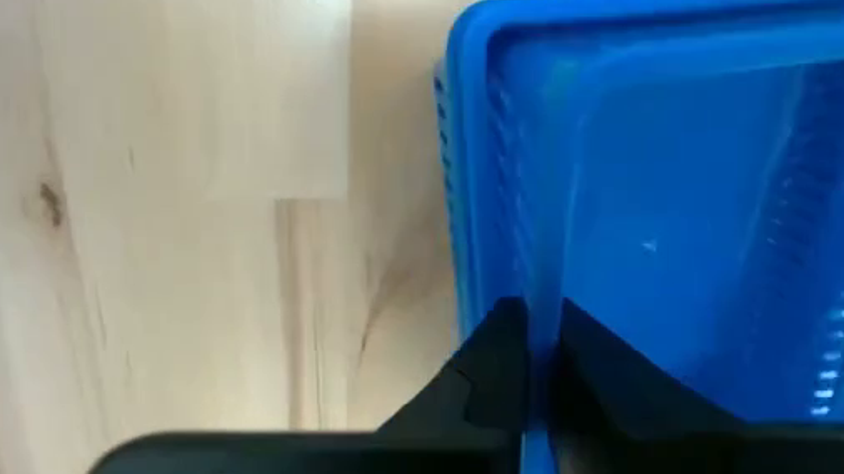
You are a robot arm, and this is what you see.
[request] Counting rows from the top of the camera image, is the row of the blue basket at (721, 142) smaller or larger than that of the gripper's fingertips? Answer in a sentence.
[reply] The row number is smaller for the blue basket at (721, 142).
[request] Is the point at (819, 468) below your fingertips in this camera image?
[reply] Yes.
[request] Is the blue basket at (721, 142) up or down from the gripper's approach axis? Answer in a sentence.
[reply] In the gripper's frame, the vertical direction toward the blue basket at (721, 142) is up.
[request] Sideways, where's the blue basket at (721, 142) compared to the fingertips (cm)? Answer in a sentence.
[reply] Measured sideways from the fingers, the position of the blue basket at (721, 142) is 6.4 cm right.
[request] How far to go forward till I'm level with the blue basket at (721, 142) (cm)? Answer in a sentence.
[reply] The remaining forward travel before the fingers are even with the blue basket at (721, 142) is 6.1 cm.
